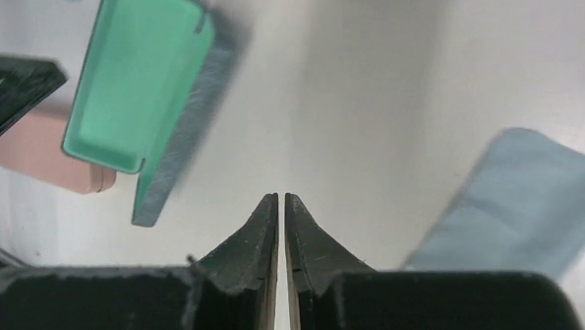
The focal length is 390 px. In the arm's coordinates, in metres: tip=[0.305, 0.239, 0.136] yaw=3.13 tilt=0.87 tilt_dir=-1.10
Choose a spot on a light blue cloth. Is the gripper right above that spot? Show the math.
Light blue cloth: pixel (522, 213)
Spot straight below the gripper: (370, 162)
Error right in the picture ≈ 0.087 m
Error up in the picture ≈ -0.023 m
Picture right, in the arm's axes = (cos(yaw), sin(yaw)) = (cos(3.13), sin(3.13)) = (-1.000, 0.012)
Picture up, in the arm's axes = (-sin(yaw), cos(yaw)) = (-0.012, -1.000)
Move = error right * picture right + error up * picture up = 0.087 * (-1.000, 0.012) + (-0.023) * (-0.012, -1.000) = (-0.087, 0.024) m
New position = tip + move = (0.305, 0.239) + (-0.087, 0.024) = (0.218, 0.263) m
Distance to move = sqrt((-0.087)^2 + 0.024^2) = 0.090 m
Lined up (within 0.02 m)? 0.090 >= 0.02, so no
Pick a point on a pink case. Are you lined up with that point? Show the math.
Pink case: pixel (29, 151)
Spot straight below the gripper: (370, 162)
Error right in the picture ≈ -0.337 m
Error up in the picture ≈ -0.005 m (as if seen from straight overhead; perspective puts the point's pixel above the landing spot)
Picture right, in the arm's axes = (cos(yaw), sin(yaw)) = (cos(3.13), sin(3.13)) = (-1.000, 0.012)
Picture up, in the arm's axes = (-sin(yaw), cos(yaw)) = (-0.012, -1.000)
Move = error right * picture right + error up * picture up = -0.337 * (-1.000, 0.012) + (-0.005) * (-0.012, -1.000) = (0.337, 0.001) m
New position = tip + move = (0.305, 0.239) + (0.337, 0.001) = (0.642, 0.240) m
Distance to move = sqrt(0.337^2 + 0.001^2) = 0.337 m
Lined up (within 0.02 m)? 0.337 >= 0.02, so no
